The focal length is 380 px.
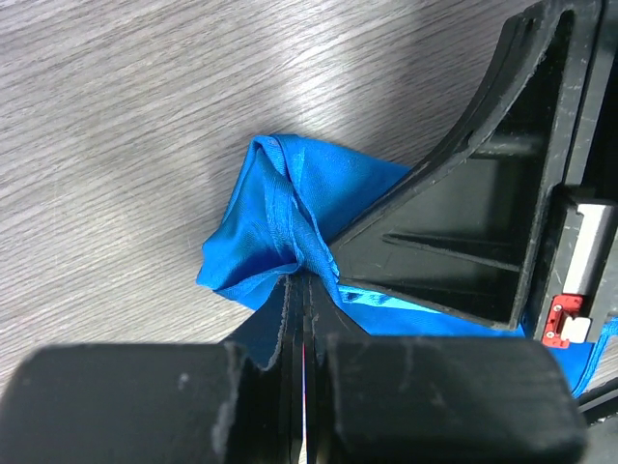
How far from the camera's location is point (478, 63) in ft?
0.554

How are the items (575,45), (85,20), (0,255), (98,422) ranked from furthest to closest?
(0,255), (85,20), (575,45), (98,422)

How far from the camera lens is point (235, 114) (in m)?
0.155

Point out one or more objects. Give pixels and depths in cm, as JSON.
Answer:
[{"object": "bunched cloth", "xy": [280, 213], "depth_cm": 15.0}]

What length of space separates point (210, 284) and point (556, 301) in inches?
5.20

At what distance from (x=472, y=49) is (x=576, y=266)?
107 mm

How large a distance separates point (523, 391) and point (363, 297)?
144 millimetres

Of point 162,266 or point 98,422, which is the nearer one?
point 98,422

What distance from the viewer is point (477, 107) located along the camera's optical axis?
0.422 feet

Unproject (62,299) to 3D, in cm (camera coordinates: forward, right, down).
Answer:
(16.8, -11.1, 2.9)

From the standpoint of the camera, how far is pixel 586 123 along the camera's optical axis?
9.9cm

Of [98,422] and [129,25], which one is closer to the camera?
[98,422]

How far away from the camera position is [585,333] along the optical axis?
0.114 metres

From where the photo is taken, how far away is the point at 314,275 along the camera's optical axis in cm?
14.1

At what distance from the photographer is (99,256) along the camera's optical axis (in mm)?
165

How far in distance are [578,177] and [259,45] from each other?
11.9 centimetres

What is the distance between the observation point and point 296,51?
151mm

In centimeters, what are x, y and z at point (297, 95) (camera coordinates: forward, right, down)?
(15.7, -0.5, -5.8)
